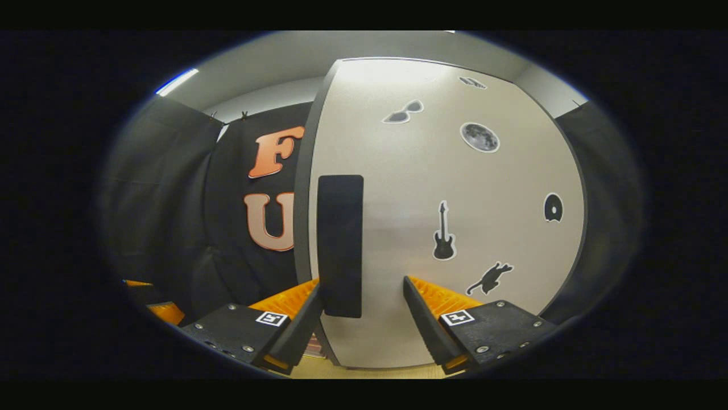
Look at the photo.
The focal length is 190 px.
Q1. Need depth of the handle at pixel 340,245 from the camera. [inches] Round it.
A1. 5 in

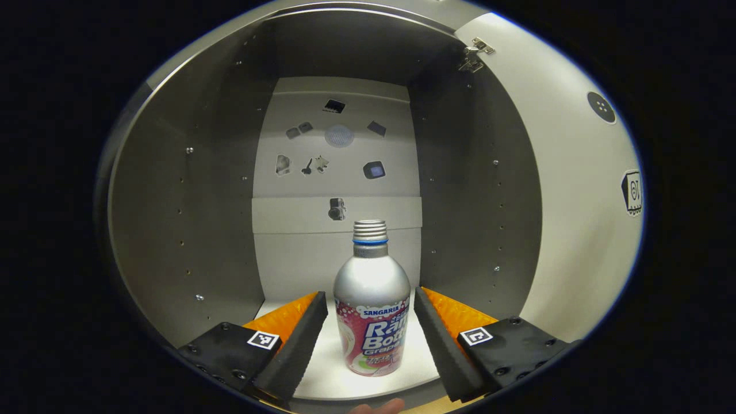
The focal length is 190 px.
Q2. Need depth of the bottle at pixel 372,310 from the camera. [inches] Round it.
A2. 4 in

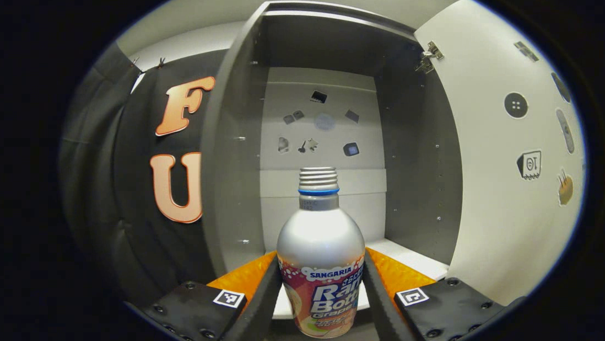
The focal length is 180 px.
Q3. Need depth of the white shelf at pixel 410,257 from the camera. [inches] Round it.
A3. 11 in

